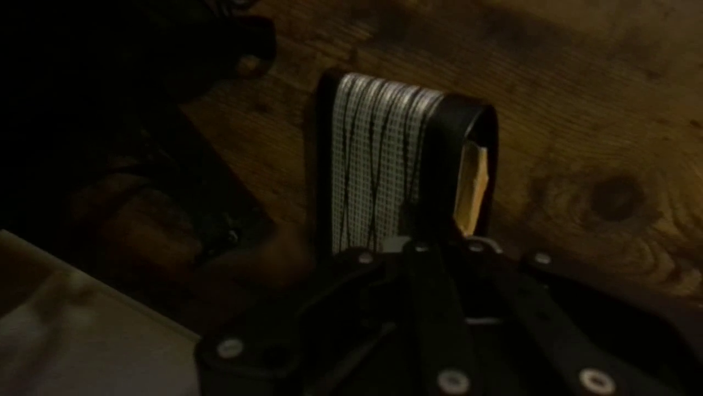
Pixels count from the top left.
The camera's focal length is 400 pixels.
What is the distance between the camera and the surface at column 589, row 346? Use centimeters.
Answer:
7.7 centimeters.
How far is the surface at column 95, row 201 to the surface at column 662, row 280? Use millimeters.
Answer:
354 millimeters.
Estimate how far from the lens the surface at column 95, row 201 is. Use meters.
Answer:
0.278 meters.
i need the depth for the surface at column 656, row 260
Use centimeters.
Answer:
21.8 centimeters.
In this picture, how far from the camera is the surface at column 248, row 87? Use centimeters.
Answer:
23.3 centimeters.
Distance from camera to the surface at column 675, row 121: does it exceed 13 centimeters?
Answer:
Yes.
